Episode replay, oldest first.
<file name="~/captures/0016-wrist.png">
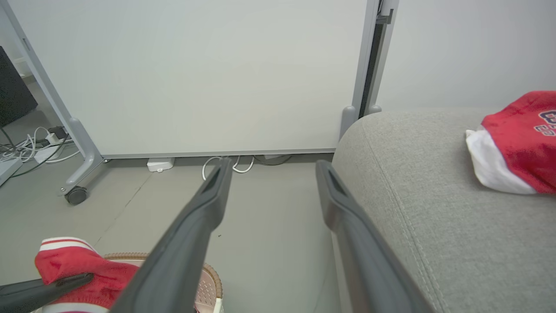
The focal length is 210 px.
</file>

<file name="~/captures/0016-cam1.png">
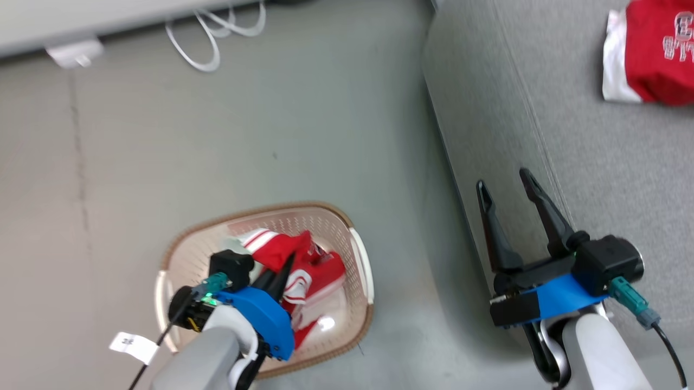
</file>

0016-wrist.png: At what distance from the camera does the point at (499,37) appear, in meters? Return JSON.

{"value_m": 0.523}

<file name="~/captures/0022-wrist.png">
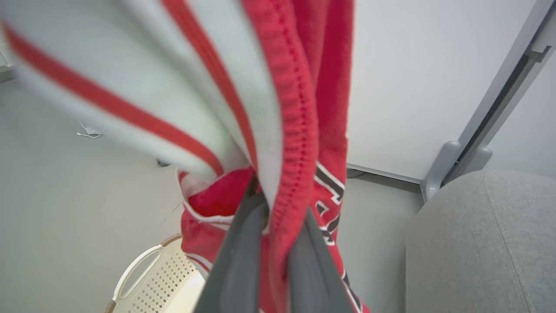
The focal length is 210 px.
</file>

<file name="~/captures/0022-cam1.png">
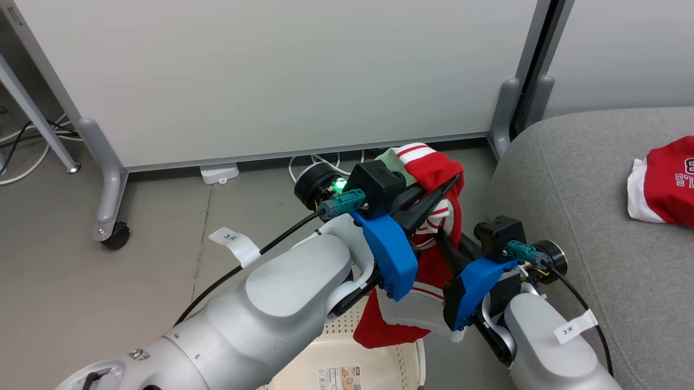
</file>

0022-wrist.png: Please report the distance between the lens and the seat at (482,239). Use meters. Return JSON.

{"value_m": 0.267}

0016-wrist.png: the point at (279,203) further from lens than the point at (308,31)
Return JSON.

{"value": true}

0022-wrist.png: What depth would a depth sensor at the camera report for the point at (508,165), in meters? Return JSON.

{"value_m": 0.556}

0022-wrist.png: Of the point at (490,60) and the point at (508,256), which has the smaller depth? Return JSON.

{"value": "point at (508,256)"}

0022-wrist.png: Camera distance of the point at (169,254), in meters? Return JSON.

{"value_m": 0.445}

